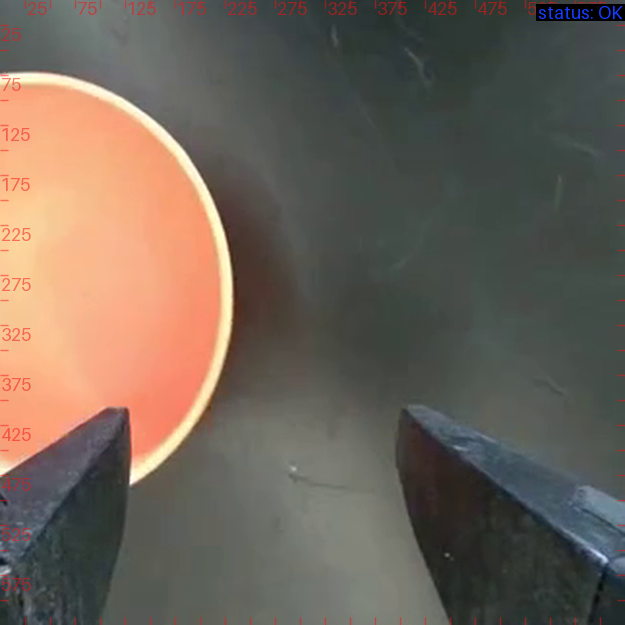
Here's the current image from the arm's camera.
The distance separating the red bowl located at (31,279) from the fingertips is 21 centimetres.
